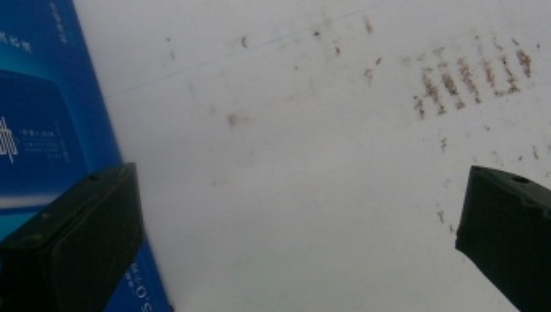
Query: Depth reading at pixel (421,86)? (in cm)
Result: 22.0 cm.
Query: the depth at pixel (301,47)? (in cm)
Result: 22.5 cm.
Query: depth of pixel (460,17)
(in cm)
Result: 21.8 cm.
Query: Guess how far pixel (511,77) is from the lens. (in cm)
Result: 21.7 cm.
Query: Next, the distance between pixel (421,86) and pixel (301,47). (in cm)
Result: 7.8 cm.
